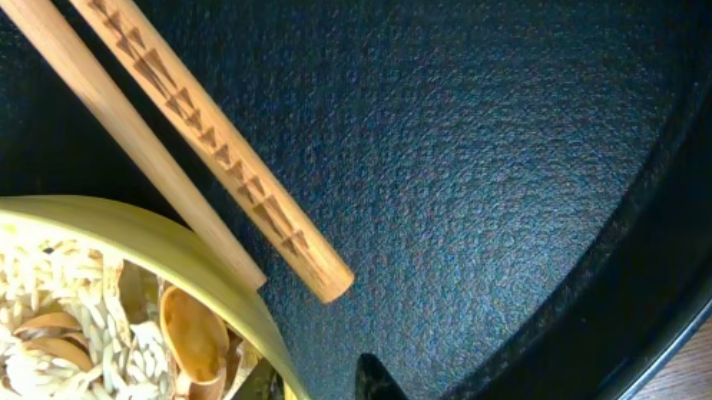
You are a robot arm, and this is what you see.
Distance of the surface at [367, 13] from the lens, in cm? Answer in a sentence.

In this image, the depth of the surface at [367, 13] is roughly 10.7 centimetres.

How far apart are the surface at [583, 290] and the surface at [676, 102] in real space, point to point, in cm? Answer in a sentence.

Measured point to point, the surface at [583, 290] and the surface at [676, 102] are 5.3 centimetres apart.

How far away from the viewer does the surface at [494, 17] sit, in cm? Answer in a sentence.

The distance from the camera to the surface at [494, 17] is 11.1 centimetres.

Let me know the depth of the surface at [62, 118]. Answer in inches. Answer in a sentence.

The camera is separated from the surface at [62, 118] by 4.1 inches.

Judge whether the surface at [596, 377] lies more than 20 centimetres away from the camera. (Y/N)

N.

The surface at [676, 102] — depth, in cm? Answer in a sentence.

In camera coordinates, the surface at [676, 102] has a depth of 12.2 centimetres.

